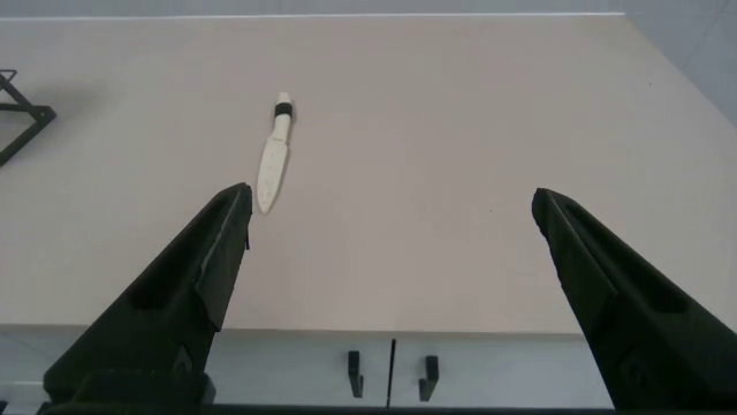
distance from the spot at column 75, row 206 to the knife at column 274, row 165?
Around 22.1 centimeters.
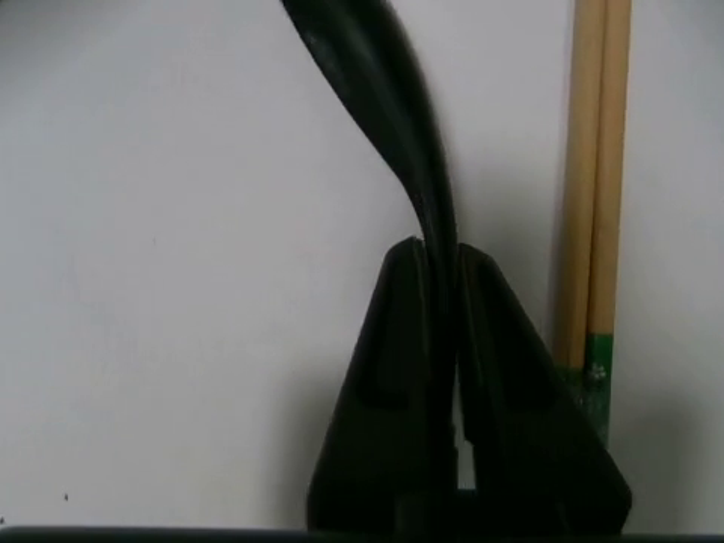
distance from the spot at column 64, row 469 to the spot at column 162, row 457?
Around 3.0 centimeters.
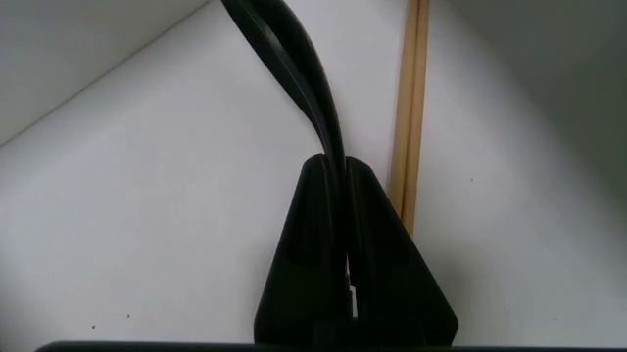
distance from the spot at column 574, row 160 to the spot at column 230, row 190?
Around 20.9 centimeters.
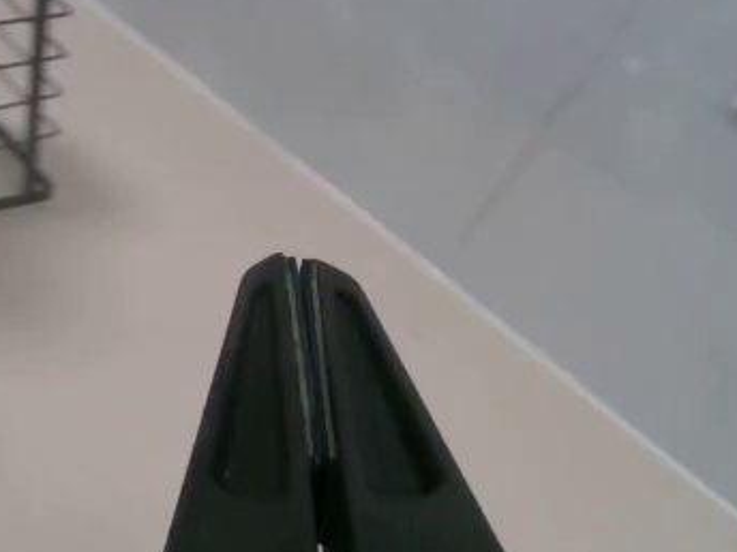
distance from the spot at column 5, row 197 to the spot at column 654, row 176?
Around 54.2 centimeters.
